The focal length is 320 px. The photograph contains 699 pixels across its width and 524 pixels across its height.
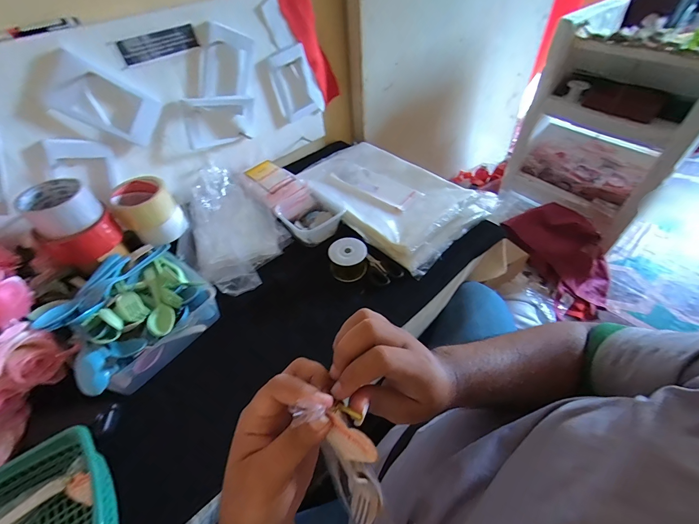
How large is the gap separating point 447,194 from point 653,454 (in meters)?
0.57

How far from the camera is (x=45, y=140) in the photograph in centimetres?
50.4

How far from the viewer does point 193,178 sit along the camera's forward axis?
0.69 meters

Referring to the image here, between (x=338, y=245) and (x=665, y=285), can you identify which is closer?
(x=338, y=245)

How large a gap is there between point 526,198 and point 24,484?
163.4 centimetres

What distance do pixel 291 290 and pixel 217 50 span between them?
467 millimetres

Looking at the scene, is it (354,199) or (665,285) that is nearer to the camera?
(354,199)

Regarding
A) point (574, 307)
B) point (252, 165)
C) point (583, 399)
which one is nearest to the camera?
point (583, 399)

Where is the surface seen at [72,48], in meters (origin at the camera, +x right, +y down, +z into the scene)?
(-0.405, -0.312, 0.471)

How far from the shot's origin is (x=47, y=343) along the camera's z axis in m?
0.45

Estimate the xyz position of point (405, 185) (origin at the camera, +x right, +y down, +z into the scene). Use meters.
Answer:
(0.129, -0.175, 0.740)

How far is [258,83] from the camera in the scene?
0.69 meters

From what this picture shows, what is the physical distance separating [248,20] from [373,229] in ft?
1.52

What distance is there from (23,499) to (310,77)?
871 mm

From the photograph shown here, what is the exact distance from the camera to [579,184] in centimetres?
122.6

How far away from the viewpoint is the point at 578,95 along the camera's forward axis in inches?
44.20

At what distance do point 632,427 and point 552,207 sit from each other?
4.031 feet

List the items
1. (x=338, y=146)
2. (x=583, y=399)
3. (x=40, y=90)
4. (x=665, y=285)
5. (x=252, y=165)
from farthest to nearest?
1. (x=665, y=285)
2. (x=338, y=146)
3. (x=252, y=165)
4. (x=40, y=90)
5. (x=583, y=399)

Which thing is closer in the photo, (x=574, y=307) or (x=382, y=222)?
(x=382, y=222)

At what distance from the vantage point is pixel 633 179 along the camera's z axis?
1.24 m

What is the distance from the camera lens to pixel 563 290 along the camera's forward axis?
113.9 cm

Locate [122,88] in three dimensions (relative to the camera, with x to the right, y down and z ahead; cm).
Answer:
(-37.5, -28.6, 53.3)

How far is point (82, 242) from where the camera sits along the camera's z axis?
503mm
